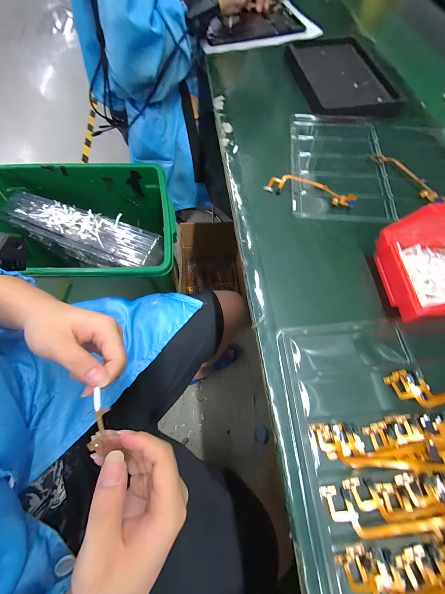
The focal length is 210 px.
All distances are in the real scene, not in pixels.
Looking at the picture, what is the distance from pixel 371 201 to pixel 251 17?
0.680 meters

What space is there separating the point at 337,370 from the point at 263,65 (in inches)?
30.08

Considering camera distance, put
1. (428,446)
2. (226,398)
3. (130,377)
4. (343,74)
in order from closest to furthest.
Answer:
1. (428,446)
2. (130,377)
3. (343,74)
4. (226,398)

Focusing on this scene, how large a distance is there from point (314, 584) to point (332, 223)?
361 mm

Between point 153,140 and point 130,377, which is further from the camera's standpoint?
point 153,140

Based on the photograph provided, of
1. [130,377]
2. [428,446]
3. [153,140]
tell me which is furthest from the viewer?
[153,140]

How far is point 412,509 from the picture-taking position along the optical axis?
17.9 cm

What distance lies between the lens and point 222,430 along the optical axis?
82.7 centimetres

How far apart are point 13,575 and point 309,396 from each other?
1.127ft

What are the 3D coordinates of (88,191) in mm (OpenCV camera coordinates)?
(-375, -293, 599)

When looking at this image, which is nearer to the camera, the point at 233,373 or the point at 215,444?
the point at 215,444

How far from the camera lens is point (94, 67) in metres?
0.515

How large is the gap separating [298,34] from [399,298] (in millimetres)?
712

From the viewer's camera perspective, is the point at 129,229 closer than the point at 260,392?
Yes

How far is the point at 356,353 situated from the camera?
0.230 meters

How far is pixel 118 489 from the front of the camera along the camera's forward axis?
0.149m

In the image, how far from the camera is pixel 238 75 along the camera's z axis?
23.06 inches

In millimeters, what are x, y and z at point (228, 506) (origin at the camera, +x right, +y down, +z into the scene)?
(10, 356, 366)

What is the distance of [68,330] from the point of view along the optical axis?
8.01 inches

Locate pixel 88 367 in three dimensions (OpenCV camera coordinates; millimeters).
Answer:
(-124, 65, 198)

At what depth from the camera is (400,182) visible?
0.332m

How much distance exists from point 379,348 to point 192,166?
0.658 meters

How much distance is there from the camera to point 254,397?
0.873 metres
